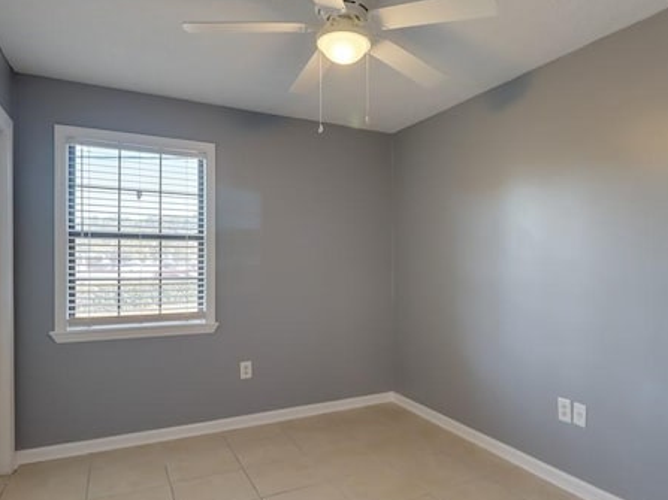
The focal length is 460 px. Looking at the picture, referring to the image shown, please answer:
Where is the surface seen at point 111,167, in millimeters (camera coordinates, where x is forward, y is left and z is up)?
(3284, 1477, 550)

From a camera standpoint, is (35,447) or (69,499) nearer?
(69,499)

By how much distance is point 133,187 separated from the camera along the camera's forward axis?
10.9 ft

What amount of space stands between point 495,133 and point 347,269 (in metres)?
1.64

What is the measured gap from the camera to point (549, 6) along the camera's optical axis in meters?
2.04

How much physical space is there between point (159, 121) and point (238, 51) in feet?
3.45

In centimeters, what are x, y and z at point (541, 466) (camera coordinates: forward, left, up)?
(260, -122, -127)

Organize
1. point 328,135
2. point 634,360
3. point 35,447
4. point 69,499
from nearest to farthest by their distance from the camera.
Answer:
point 634,360 → point 69,499 → point 35,447 → point 328,135

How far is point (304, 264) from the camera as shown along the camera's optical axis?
12.5 feet

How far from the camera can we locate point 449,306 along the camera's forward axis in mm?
3412

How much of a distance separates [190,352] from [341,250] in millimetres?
1408

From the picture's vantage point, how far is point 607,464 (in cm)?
224

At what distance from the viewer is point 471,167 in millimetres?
3206

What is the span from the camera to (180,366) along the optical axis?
3407mm

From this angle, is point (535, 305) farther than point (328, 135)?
No

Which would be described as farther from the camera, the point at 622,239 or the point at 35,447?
the point at 35,447

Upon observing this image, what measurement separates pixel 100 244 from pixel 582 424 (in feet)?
10.4

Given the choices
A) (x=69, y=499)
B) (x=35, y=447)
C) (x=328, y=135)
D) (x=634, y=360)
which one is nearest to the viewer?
(x=634, y=360)

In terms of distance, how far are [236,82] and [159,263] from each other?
1.35 meters

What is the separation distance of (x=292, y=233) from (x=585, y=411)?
2.40 meters

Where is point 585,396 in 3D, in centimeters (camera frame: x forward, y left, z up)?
(236, -136, -79)

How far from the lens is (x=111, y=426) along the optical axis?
323cm

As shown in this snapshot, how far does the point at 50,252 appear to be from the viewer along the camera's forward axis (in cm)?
312
